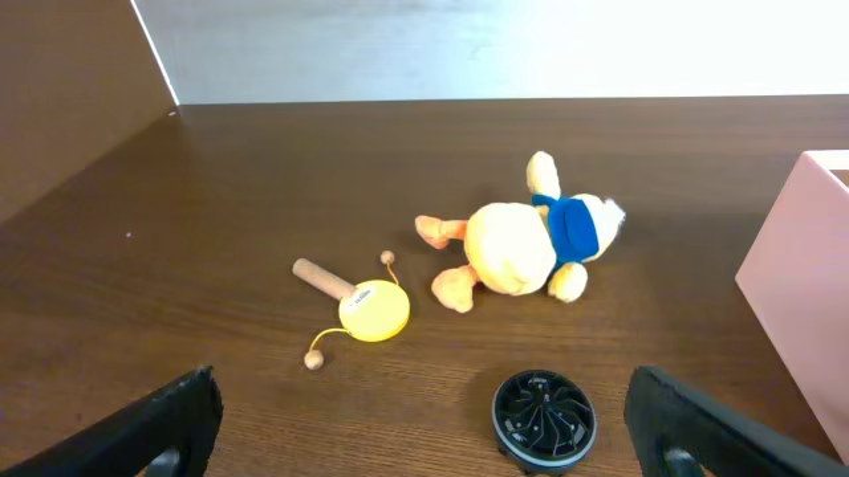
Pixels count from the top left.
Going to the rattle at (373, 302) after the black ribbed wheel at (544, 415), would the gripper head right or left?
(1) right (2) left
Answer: (2)
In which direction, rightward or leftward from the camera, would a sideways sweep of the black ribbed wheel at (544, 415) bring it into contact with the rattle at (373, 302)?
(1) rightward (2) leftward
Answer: (2)
